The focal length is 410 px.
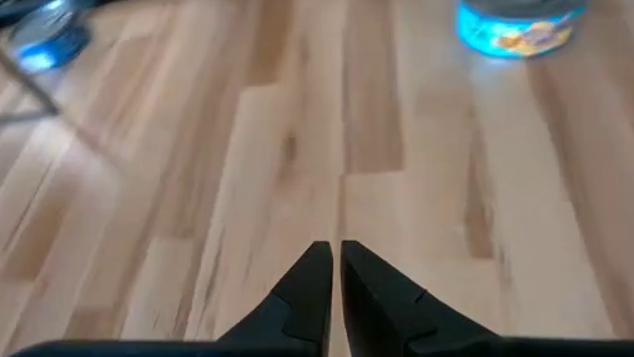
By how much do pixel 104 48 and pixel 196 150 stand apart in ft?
0.767

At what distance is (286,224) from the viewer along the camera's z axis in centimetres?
26.1

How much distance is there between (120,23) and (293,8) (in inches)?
8.81

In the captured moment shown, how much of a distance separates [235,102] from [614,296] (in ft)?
0.934

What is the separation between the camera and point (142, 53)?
0.425 metres

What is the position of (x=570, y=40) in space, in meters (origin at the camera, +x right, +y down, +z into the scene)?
(0.180, -0.098, 0.295)

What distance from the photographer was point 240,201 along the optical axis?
11.01 inches

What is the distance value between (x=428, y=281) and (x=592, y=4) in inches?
9.96

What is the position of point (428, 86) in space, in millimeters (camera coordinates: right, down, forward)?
(82, -67, 301)

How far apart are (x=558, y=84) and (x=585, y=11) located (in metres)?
0.079

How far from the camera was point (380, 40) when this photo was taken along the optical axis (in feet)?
1.132

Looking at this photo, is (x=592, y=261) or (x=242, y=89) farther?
(x=242, y=89)

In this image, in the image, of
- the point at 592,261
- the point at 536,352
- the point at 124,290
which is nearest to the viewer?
the point at 536,352

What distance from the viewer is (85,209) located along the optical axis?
31.1cm

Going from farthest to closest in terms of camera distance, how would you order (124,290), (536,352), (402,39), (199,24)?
(199,24)
(402,39)
(124,290)
(536,352)

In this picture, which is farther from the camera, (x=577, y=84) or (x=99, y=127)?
(x=99, y=127)

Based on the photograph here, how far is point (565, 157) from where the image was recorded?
242 millimetres

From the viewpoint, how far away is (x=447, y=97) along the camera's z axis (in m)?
0.291

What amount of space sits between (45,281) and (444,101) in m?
0.312

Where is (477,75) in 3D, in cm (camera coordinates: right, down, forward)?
(11.5, -7.4, 29.6)

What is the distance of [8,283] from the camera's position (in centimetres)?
28.4

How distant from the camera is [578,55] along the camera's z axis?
286mm

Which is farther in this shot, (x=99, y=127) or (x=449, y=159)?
(x=99, y=127)
